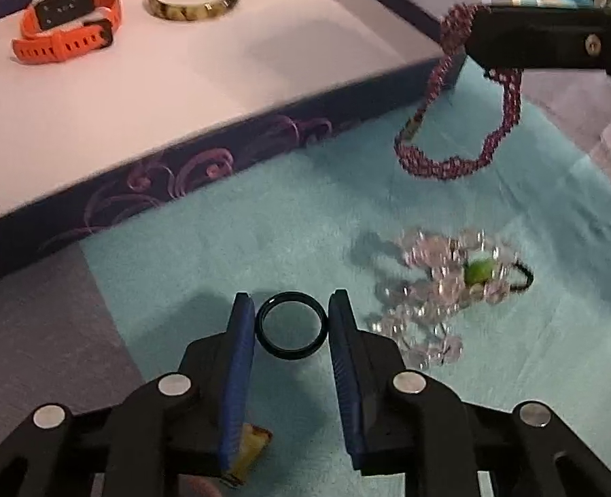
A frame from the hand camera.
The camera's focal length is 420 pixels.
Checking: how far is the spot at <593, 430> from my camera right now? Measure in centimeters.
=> The spot at <593, 430> has a depth from the camera of 12.6 centimeters.
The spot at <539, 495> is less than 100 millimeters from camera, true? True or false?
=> true
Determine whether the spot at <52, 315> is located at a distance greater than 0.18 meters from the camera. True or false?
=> false
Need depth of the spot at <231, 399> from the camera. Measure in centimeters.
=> Relative to the camera, the spot at <231, 399> sits at a depth of 8.0 centimeters.
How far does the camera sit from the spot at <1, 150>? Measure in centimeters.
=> The estimated depth of the spot at <1, 150> from the camera is 15.4 centimeters.
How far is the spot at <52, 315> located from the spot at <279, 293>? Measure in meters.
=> Between the spot at <52, 315> and the spot at <279, 293>, the distance is 0.082 meters.
